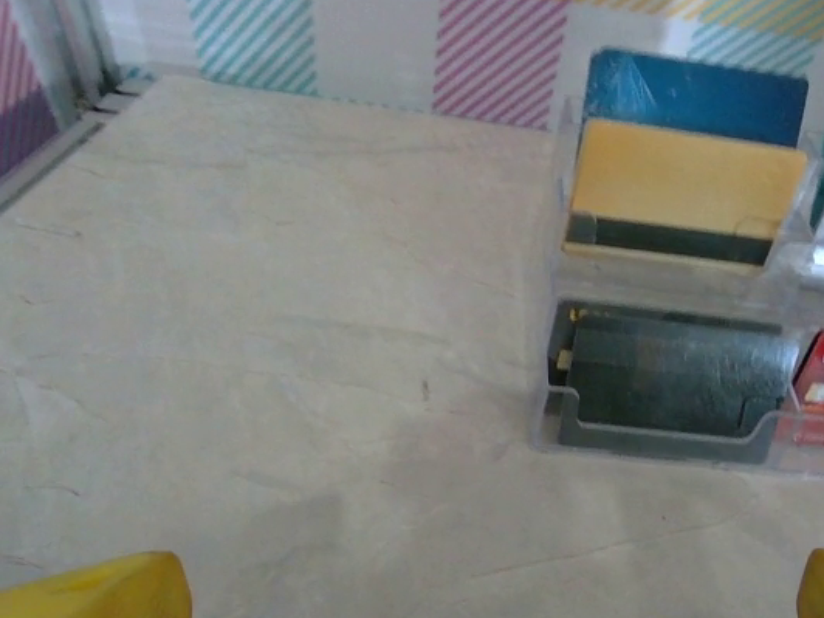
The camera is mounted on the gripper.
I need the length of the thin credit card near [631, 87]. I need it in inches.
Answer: I'd guess 3.4 in.
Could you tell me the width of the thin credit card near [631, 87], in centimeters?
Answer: Just about 2.6 cm.
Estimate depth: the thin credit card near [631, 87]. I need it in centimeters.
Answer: Approximately 23.4 cm.
